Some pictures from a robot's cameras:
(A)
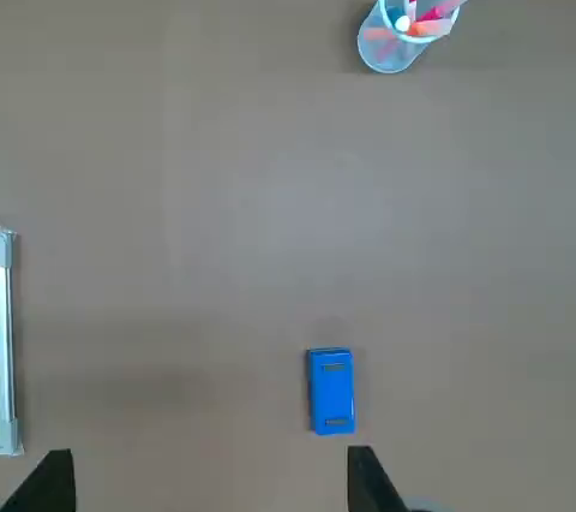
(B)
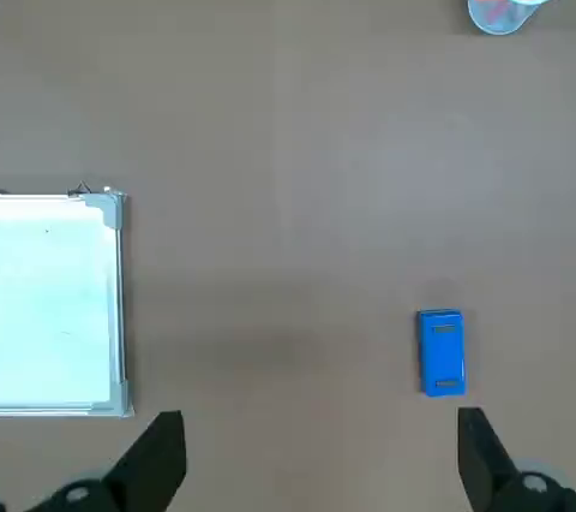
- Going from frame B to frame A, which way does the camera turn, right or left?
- right
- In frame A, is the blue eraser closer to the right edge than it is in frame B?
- no
